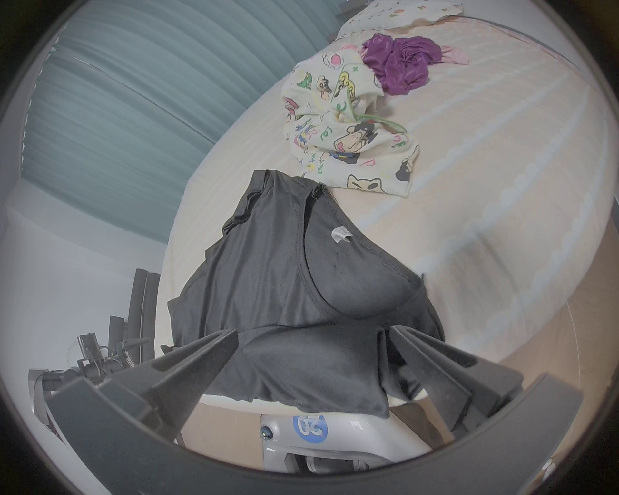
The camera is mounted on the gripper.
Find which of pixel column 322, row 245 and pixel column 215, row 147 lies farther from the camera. Pixel column 215, row 147, by depth.
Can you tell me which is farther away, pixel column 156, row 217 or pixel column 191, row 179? Pixel column 156, row 217 is further away.
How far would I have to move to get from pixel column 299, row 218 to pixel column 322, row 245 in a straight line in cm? About 5.3 cm.
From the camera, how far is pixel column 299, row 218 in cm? Close to 22.3 cm.
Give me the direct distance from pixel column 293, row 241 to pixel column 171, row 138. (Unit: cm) Somewhere around 176.3 cm.
